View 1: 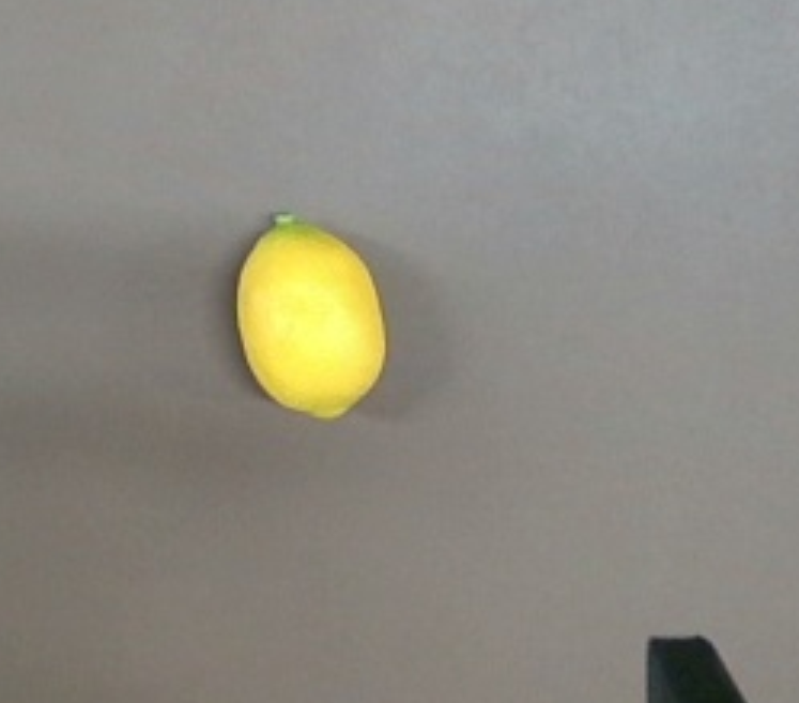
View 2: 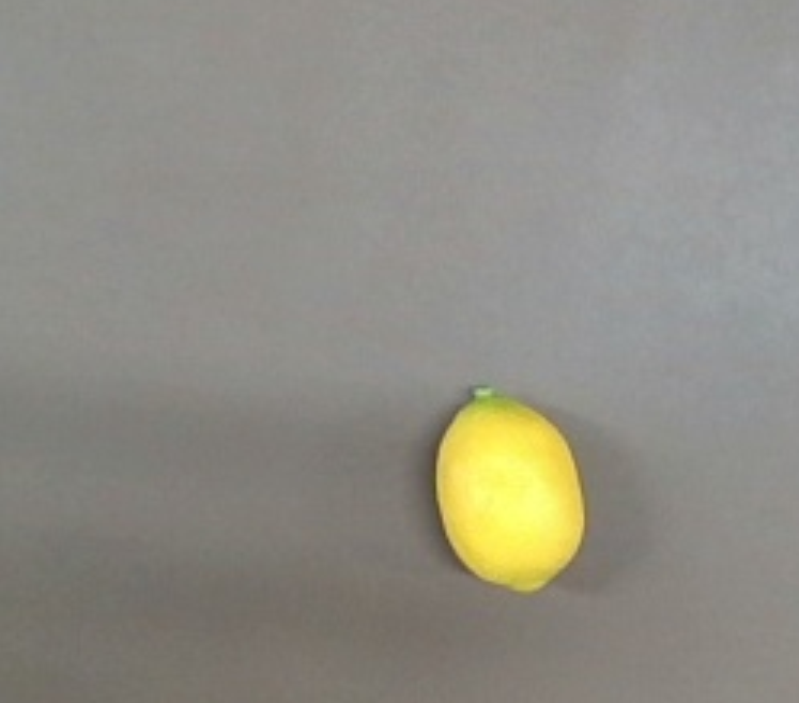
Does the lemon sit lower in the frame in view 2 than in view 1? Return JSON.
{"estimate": "yes"}
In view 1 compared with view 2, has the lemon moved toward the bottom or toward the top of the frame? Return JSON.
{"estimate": "toward the top"}
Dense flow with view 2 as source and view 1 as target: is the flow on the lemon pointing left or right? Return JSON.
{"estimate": "left"}
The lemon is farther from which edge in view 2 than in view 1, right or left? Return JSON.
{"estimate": "left"}
